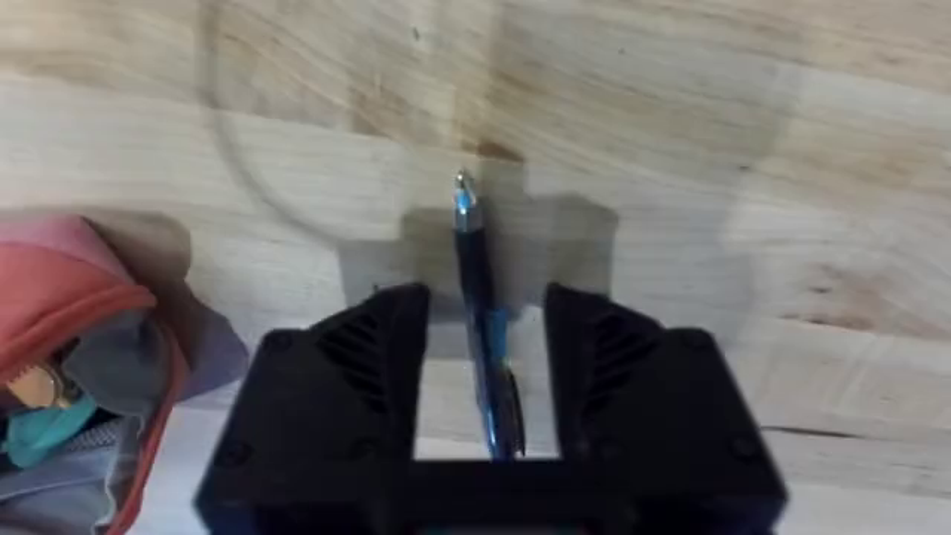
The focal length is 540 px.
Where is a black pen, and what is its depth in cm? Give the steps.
Position in the image: (483, 320)
Opposite edges: (467, 317), (503, 311)
Span in the image = √((503 - 467)² + (317 - 311)²) = 36 px
Actual span ≈ 1.4 cm
Depth = focal length × actual span / span in the image = 540 × 1.4 / 36 = 21.0 cm
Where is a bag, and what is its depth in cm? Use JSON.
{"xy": [89, 297], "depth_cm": 16.2}
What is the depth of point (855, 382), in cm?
23.0
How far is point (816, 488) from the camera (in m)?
0.27
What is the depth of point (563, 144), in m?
0.18
